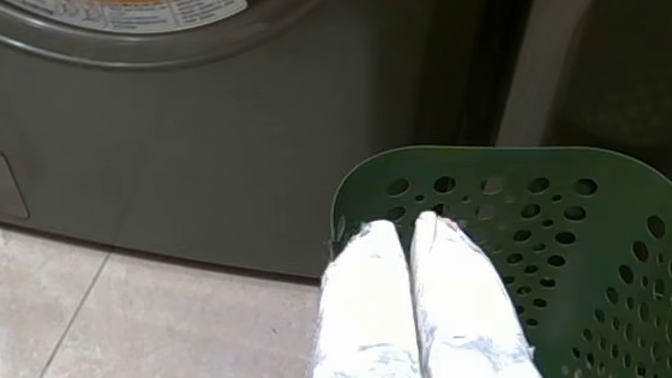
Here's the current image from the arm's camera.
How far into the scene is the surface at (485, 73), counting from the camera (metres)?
0.689 metres
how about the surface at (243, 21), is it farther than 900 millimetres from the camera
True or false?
false
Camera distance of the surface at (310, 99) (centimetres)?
72.0 centimetres
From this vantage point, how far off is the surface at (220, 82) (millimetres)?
723 millimetres
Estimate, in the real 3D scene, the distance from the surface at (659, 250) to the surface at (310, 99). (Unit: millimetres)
331 millimetres
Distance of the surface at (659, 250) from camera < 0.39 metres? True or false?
false
